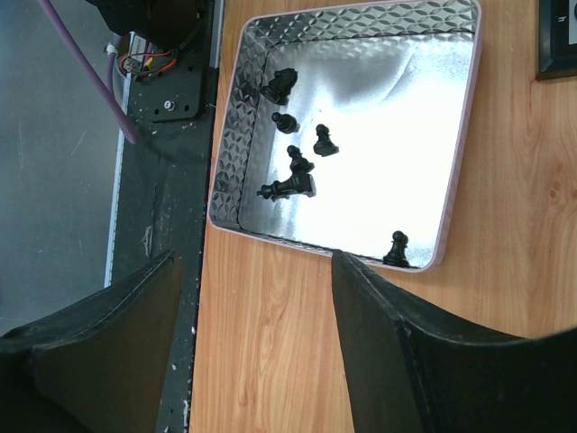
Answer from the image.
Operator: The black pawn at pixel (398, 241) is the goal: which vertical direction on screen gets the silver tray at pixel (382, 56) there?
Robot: Down
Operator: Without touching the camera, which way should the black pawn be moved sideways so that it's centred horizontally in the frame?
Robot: Left
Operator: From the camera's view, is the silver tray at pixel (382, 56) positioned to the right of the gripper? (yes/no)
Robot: Yes
